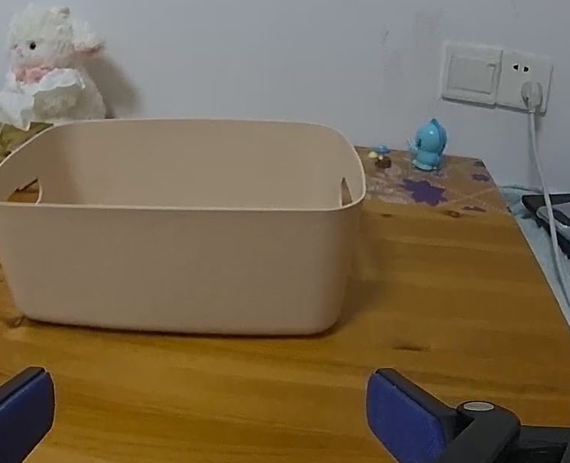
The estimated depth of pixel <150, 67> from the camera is 816 millimeters.
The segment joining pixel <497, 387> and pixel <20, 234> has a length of 371 millimeters.
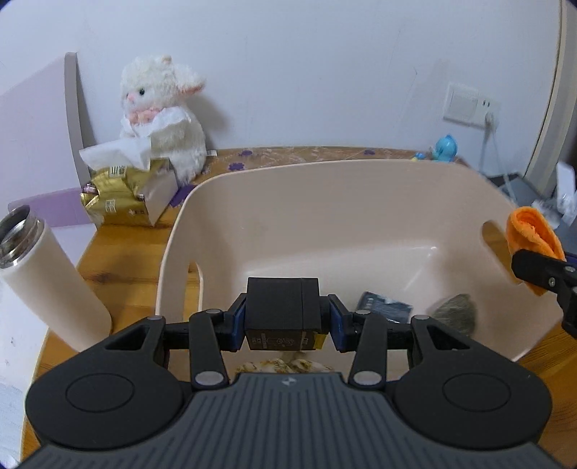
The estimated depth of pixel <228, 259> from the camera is 267 millimeters.
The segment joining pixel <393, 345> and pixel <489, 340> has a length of 205 millimeters.
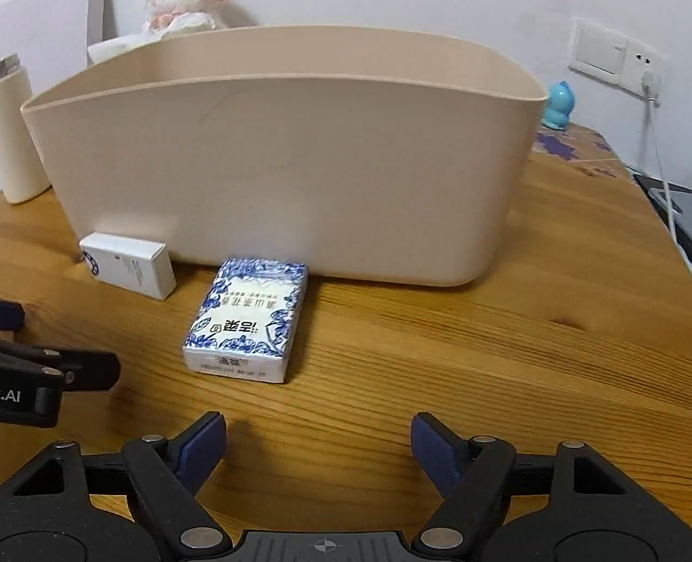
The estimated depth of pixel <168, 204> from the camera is 192 millimeters.
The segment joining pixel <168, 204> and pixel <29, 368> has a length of 119 millimeters.
